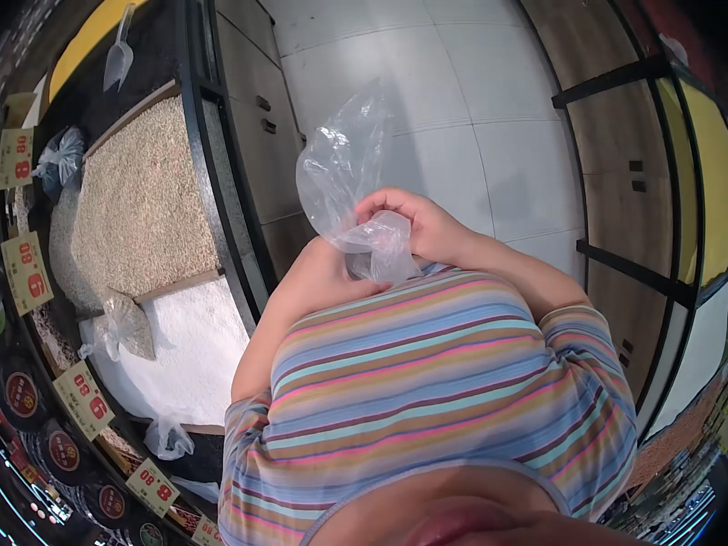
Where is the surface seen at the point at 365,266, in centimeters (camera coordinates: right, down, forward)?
(0.1, -0.8, 31.9)

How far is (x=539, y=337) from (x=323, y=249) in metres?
0.235

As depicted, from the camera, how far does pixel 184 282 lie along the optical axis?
479 millimetres

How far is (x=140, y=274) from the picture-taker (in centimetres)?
46.7

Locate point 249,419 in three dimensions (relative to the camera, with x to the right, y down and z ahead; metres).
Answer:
(-0.118, 0.153, 0.245)

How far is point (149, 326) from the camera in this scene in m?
0.507

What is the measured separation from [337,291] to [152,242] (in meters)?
0.436

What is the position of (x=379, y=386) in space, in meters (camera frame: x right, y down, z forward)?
(0.012, 0.084, 0.196)

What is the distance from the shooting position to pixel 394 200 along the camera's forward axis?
0.286 meters

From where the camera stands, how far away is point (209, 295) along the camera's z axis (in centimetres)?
51.4

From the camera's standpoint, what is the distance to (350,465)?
15.1 cm

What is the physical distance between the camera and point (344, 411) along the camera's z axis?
0.618 feet

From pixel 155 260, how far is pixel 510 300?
0.613 m

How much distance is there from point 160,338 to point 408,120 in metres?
1.259

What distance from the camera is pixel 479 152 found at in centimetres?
114.1

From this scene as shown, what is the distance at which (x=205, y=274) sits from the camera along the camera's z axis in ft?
1.594
